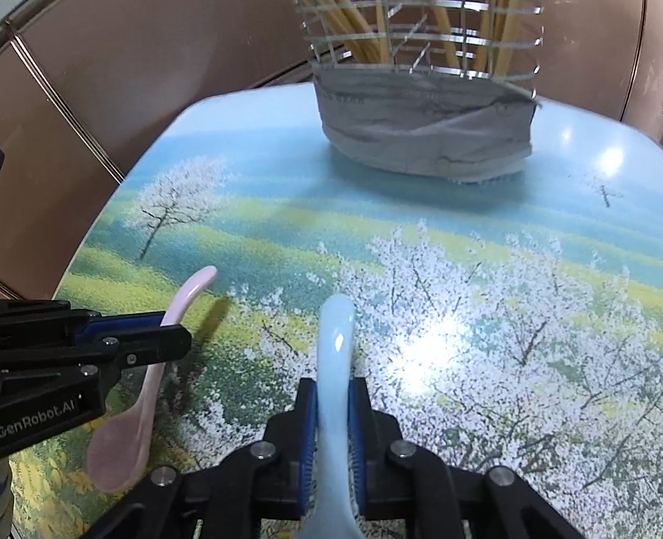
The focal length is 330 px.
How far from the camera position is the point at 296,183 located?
0.23 metres

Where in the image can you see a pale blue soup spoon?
(332,447)

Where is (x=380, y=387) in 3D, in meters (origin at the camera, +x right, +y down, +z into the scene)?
(0.023, 0.055, 0.142)

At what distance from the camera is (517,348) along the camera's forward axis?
13.5 centimetres

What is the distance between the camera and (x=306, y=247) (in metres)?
0.20

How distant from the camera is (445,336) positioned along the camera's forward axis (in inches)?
5.82

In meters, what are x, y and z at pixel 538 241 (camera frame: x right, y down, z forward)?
(0.121, -0.019, 0.162)

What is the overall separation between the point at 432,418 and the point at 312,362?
6.4 centimetres

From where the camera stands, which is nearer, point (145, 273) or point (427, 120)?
point (427, 120)

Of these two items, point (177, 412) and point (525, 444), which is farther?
point (177, 412)

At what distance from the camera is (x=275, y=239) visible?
0.21 m

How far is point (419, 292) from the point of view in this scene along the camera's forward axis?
16.4 cm

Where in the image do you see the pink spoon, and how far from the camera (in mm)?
(137,410), 147 mm

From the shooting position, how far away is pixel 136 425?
0.14 metres

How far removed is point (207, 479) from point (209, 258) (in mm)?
167

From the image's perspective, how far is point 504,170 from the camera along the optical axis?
0.18m

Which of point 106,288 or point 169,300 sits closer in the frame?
point 169,300

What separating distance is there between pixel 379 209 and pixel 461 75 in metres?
0.10

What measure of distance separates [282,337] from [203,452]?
3.04 inches
